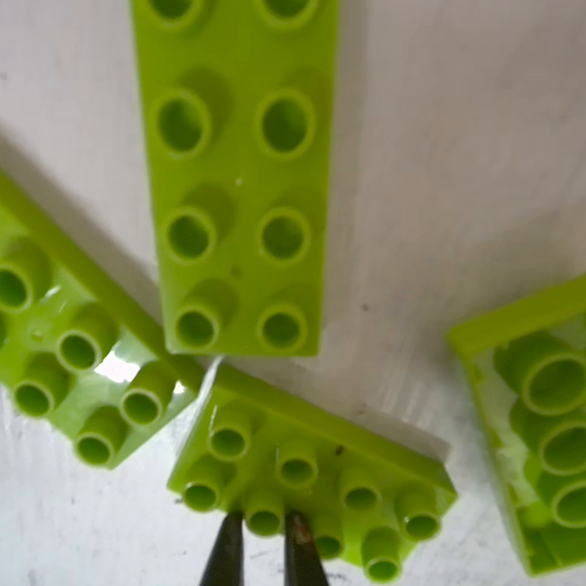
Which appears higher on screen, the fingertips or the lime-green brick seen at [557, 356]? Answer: the lime-green brick seen at [557, 356]
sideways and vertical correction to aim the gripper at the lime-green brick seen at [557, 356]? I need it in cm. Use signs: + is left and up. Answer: -5.7, 4.9
